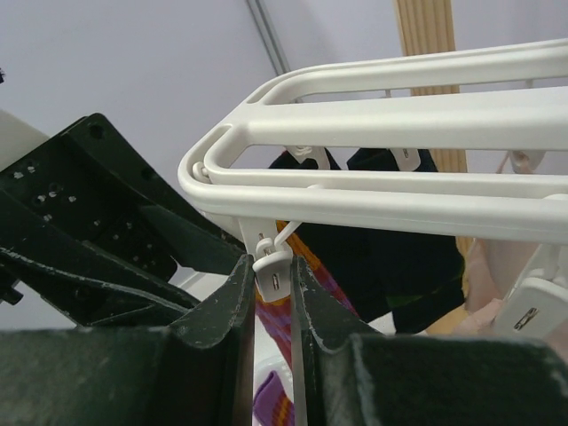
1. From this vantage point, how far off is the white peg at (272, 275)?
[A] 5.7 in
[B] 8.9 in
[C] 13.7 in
[A] 5.7 in
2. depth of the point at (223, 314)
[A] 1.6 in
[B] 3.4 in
[B] 3.4 in
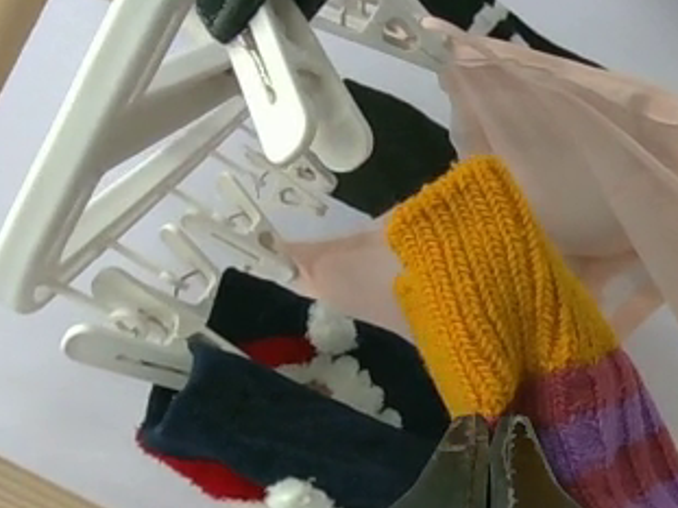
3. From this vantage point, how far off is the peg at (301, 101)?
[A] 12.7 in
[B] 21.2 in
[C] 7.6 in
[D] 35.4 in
[C] 7.6 in
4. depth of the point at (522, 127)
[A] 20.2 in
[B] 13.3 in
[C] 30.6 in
[B] 13.3 in
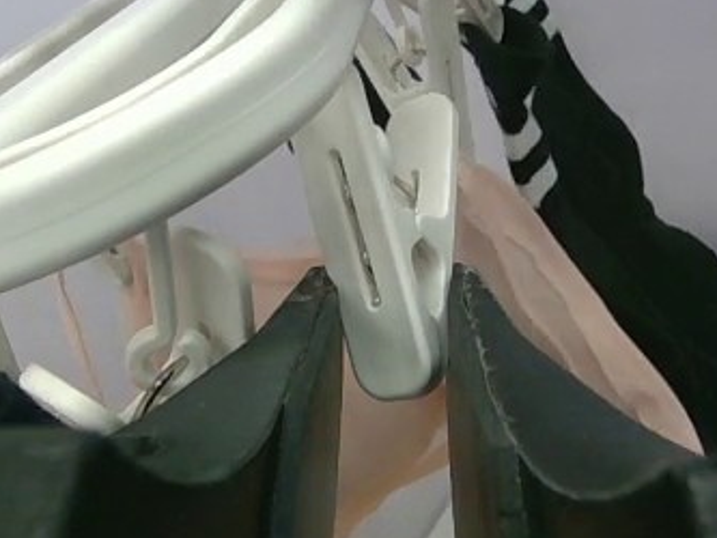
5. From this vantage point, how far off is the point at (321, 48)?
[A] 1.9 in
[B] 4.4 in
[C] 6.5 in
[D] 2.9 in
[B] 4.4 in
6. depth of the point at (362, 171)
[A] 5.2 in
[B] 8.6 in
[A] 5.2 in
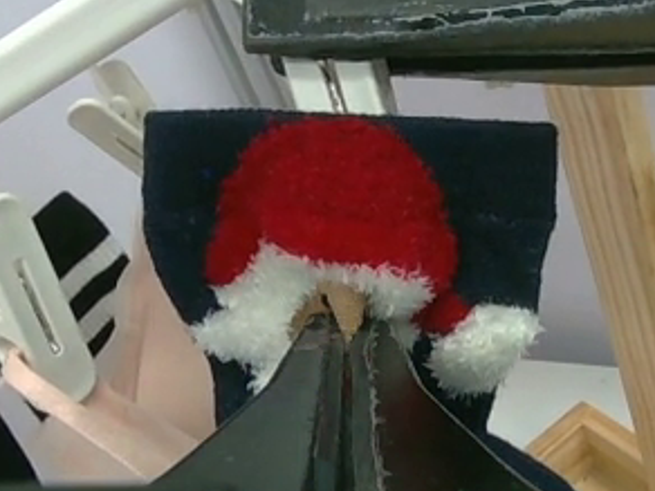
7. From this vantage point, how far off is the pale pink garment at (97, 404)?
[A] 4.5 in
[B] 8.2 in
[B] 8.2 in
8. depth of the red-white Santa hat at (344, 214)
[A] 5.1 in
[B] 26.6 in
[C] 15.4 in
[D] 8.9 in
[A] 5.1 in
